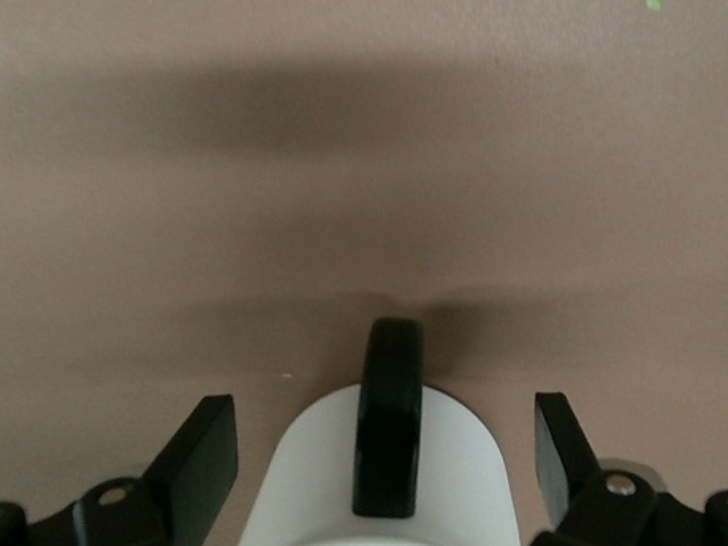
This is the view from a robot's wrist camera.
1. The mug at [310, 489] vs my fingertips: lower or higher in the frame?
Lower
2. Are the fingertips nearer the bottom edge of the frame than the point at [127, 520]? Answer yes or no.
No
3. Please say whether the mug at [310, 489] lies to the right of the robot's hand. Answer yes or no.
No
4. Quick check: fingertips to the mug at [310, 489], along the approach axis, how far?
0.5 centimetres
